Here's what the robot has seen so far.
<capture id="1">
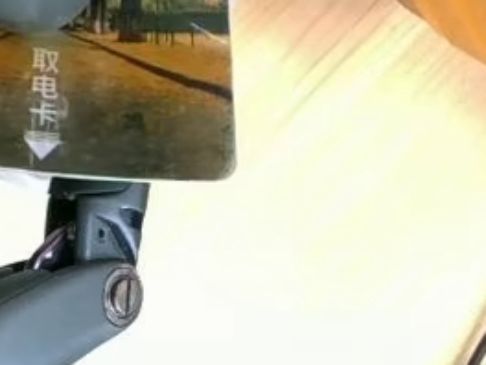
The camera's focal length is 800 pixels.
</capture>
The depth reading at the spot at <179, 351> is 33 centimeters.
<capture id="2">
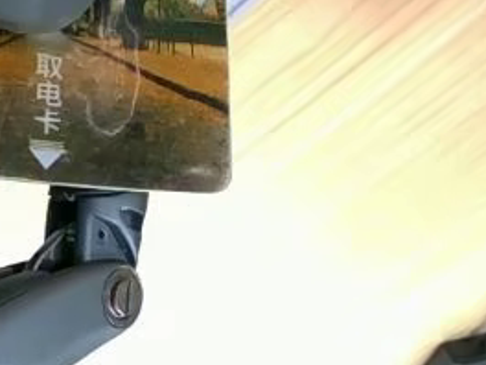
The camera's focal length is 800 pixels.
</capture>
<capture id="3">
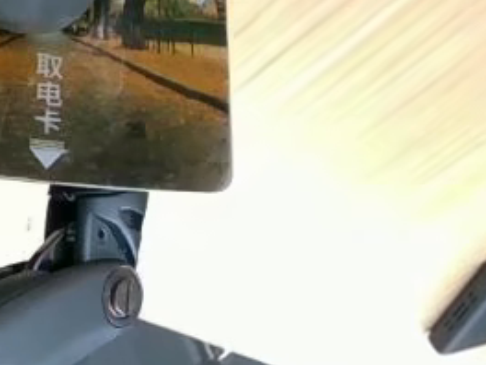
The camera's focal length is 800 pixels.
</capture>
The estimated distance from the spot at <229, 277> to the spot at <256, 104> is 11 centimeters.
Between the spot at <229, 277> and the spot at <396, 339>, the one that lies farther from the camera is the spot at <396, 339>.
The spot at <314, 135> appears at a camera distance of 30 centimeters.
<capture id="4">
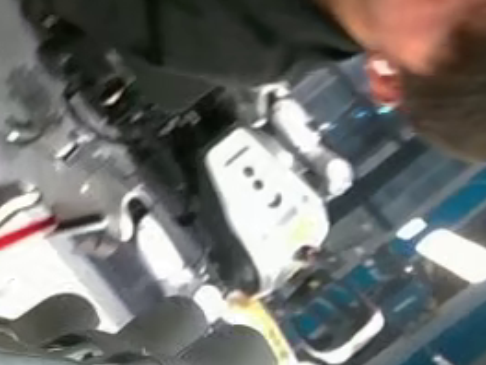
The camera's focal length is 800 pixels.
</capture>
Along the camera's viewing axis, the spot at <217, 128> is 220 centimeters out.
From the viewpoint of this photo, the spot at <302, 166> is 230 centimeters away.
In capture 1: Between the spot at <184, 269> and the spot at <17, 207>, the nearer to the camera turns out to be the spot at <17, 207>.
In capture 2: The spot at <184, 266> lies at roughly 30 centimeters from the camera.
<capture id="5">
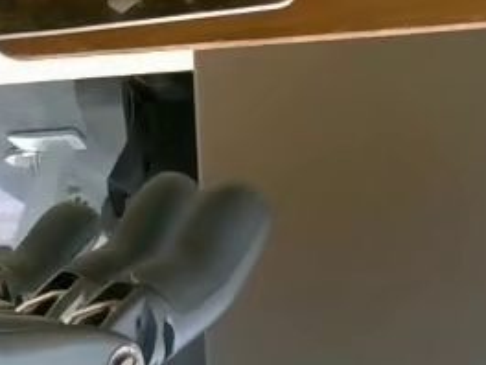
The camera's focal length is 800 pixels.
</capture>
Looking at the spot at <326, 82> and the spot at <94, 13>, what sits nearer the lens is the spot at <94, 13>.
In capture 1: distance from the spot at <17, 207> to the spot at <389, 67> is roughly 14 centimeters
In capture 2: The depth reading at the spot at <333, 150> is 29 centimeters.
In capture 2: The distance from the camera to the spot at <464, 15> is 27 centimeters.
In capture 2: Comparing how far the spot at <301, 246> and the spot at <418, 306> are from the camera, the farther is the spot at <418, 306>.
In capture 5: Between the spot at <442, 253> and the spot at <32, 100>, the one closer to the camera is the spot at <442, 253>.
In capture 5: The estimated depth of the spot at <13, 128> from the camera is 349 centimeters.
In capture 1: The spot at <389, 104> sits 31 centimeters from the camera.
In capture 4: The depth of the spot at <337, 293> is 222 centimeters.
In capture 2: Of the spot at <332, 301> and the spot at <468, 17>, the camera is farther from the spot at <332, 301>.
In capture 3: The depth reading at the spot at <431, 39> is 28 centimeters.
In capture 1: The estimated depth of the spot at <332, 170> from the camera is 32 centimeters.
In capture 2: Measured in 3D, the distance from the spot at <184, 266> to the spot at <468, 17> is 13 centimeters.
